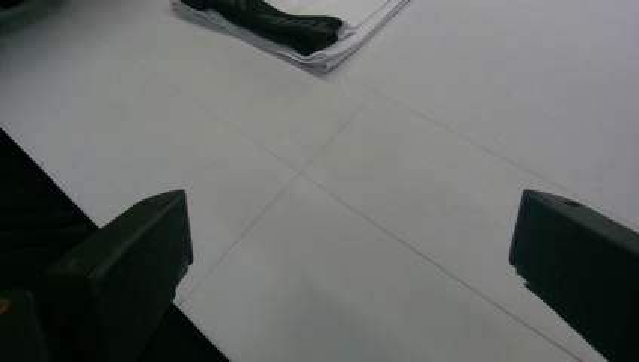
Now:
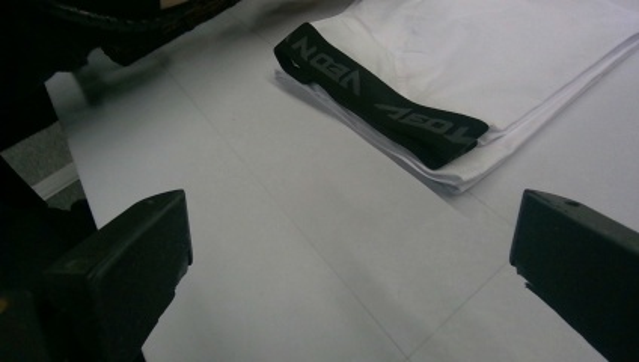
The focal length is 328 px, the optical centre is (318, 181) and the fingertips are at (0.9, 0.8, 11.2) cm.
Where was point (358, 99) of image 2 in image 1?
[245, 14]
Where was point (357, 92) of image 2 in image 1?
[244, 7]
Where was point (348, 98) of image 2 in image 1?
[237, 14]
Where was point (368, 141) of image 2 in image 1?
[256, 46]
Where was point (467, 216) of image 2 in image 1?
[334, 85]
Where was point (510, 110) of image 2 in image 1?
[358, 14]
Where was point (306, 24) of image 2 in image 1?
out of view
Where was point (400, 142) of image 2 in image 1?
[280, 41]
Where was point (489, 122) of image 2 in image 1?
[342, 19]
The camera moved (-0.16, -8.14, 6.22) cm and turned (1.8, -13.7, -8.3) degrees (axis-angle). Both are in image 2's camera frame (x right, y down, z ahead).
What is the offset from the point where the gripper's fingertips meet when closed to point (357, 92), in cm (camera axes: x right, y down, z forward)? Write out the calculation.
Match in image 1: (244, 7)
Lens distortion: small
Corrected for the turn = (244, 7) rotated by (-1.8, 13.7, 8.3) degrees = (348, 20)
Disparity in y = 20 − 92 = -72 px
Pixels from centre = 20 − 181 = -161 px
Depth = (focal length × move down − pixels from centre × move ahead) ÷ disparity = (328 × (-8.14) − (-161) × 6.22) ÷ (-72) = (-2669.92 − (-1001.42)) ÷ (-72) = -1668.5 ÷ (-72) = 23.2 cm
Right of the camera = (x − centre x) × depth ÷ focal length = (357 − 318) × 23.2 ÷ 328 = 2.8 cm
Down from the camera = (y − centre y) × depth ÷ focal length = (92 − 181) × 23.2 ÷ 328 = -6.3 cm
Offset = (right, down, depth) − fingertips = (2.8, -6.3, 23.2) − (0.9, 0.8, 11.2) = (1.9, -7.1, 12.0) cm
Between the fingers? no
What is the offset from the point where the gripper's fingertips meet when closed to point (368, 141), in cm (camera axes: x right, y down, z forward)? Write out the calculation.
Match in image 1: (256, 46)
Lens distortion: small
Corrected for the turn = (256, 46) rotated by (-1.8, 13.7, 8.3) degrees = (354, 57)
Disparity in y = 57 − 141 = -84 px
Pixels from centre = 57 − 181 = -124 px
Depth = (focal length × move down − pixels from centre × move ahead) ÷ disparity = (328 × (-8.14) − (-124) × 6.22) ÷ (-84) = (-2669.92 − (-771.28)) ÷ (-84) = -1898.64 ÷ (-84) = 22.6 cm
Right of the camera = (x − centre x) × depth ÷ focal length = (368 − 318) × 22.6 ÷ 328 = 3.4 cm
Down from the camera = (y − centre y) × depth ÷ focal length = (141 − 181) × 22.6 ÷ 328 = -2.8 cm
Offset = (right, down, depth) − fingertips = (3.4, -2.8, 22.6) − (0.9, 0.8, 11.2) = (2.5, -3.6, 11.4) cm
Between the fingers? no
